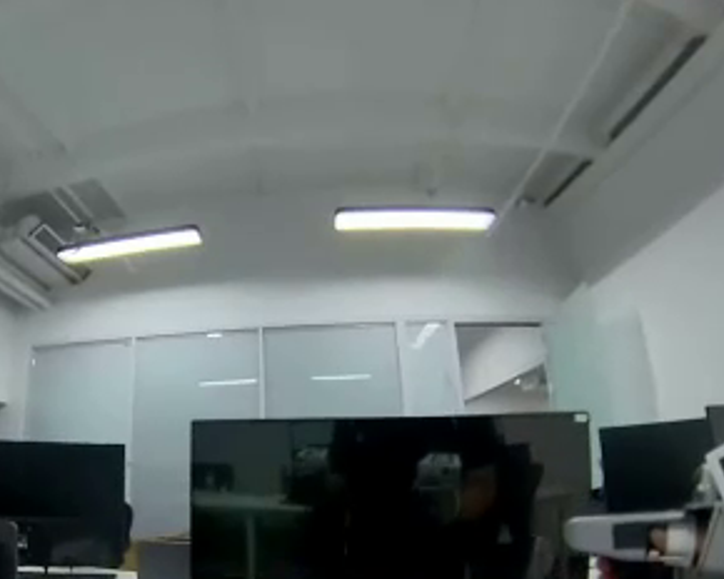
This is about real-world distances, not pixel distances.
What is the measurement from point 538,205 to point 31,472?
15.189 ft

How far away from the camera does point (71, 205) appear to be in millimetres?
2766

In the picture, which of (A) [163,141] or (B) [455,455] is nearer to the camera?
(B) [455,455]

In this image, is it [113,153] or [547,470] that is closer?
[547,470]

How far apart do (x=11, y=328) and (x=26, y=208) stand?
3.894ft

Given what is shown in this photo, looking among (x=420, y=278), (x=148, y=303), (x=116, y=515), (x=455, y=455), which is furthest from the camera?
(x=420, y=278)

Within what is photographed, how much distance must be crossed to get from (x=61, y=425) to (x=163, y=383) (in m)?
1.038

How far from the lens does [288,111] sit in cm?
272.0

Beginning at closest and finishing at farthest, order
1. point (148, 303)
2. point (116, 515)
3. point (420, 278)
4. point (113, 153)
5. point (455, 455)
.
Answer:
point (455, 455) < point (116, 515) < point (113, 153) < point (148, 303) < point (420, 278)

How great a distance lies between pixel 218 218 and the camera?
3459 millimetres

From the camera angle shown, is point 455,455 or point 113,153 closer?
point 455,455

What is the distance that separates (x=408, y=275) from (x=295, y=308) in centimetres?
103.3

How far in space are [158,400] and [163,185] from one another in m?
1.905

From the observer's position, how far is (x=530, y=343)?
11.609 feet

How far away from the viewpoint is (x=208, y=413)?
104.97 inches

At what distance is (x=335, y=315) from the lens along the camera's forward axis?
3.232m

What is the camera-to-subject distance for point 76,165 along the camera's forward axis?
2377 mm

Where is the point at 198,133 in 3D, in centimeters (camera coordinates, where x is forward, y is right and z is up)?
(259.3, -107.9, 118.0)

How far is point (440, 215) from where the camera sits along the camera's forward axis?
9.276ft

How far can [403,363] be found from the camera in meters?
3.170

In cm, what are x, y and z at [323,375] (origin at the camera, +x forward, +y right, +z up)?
(298.6, -29.0, -67.5)

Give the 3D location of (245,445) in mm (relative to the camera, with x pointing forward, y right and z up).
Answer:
(475, -155, -214)

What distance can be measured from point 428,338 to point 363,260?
87.0 cm
